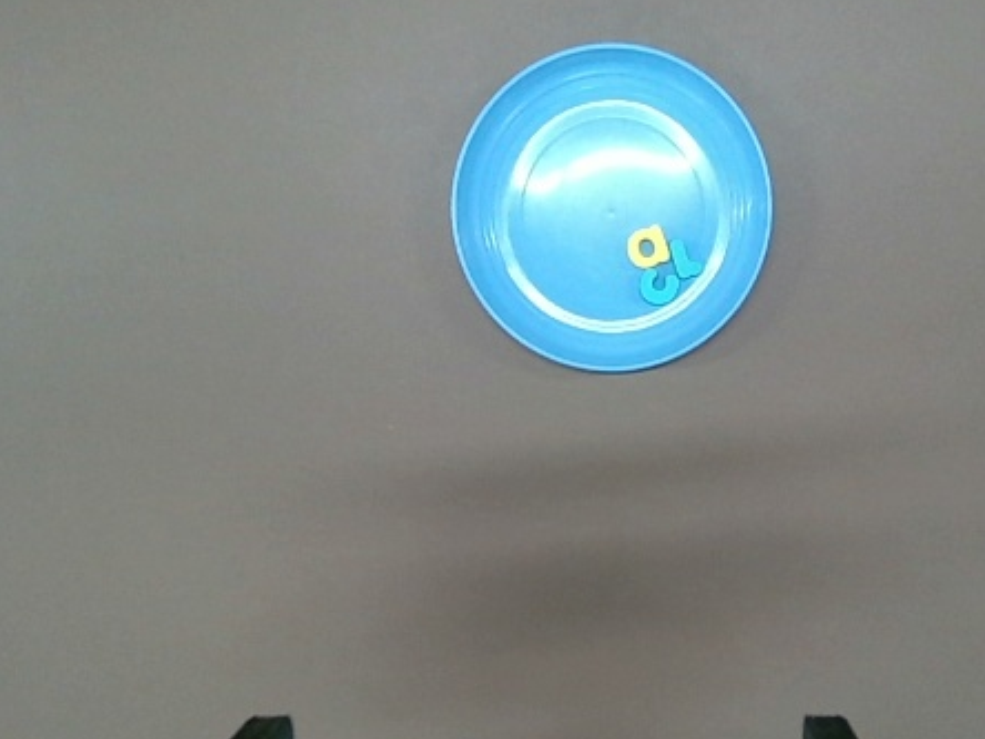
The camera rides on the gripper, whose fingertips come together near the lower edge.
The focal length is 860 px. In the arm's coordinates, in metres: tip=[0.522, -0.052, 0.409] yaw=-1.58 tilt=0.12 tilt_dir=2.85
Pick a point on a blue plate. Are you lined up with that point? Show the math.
Blue plate: pixel (611, 194)
Where the gripper would land: (611, 376)
Gap right in the picture ≈ 0.002 m
Gap up in the picture ≈ 0.117 m
Picture right, in the arm's axes = (cos(yaw), sin(yaw)) = (cos(-1.58), sin(-1.58)) = (-0.009, -1.000)
Picture up, in the arm's axes = (-sin(yaw), cos(yaw)) = (1.000, -0.009)
Move = gap right · picture right + gap up · picture up = 0.002 · (-0.009, -1.000) + 0.117 · (1.000, -0.009) = (0.117, -0.003) m
Goal = tip + move = (0.522, -0.052) + (0.117, -0.003) = (0.639, -0.055) m
Length of the move = √(0.117² + (-0.003)²) = 0.117 m
Lined up (within 0.02 m)? 0.117 ≥ 0.02, so no
